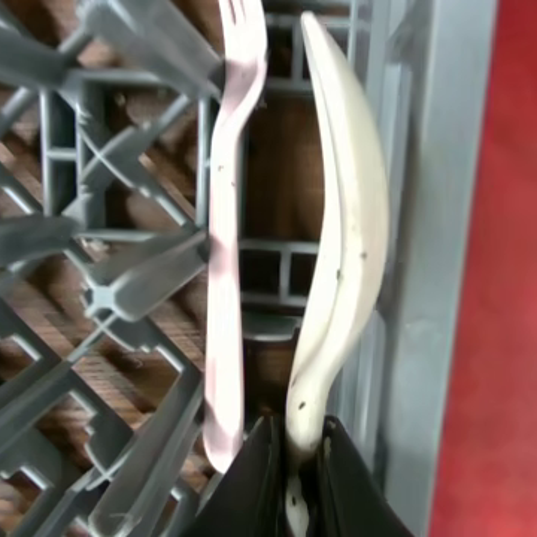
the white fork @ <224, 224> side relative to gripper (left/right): left
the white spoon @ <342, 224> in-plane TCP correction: right by 0.008 metres, up by 0.042 metres
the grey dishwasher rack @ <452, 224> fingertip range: 0.051 metres
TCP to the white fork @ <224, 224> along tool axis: 0.061 metres
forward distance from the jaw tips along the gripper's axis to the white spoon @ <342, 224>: 0.008 metres
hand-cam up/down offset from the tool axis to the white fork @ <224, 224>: up by 0.022 metres
